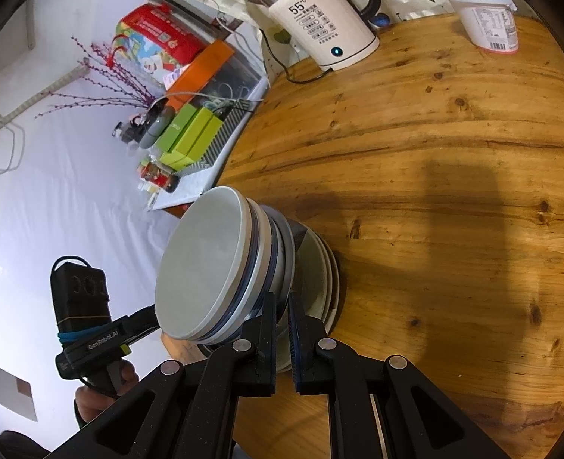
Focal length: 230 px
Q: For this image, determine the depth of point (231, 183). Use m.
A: approximately 0.415 m
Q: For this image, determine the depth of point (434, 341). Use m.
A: approximately 0.114 m
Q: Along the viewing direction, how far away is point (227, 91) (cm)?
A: approximately 60.7 cm
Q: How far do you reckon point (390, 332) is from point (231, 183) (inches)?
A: approximately 14.2 in
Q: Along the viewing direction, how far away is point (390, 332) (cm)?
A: approximately 13.9 cm
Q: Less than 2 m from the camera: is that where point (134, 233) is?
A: yep
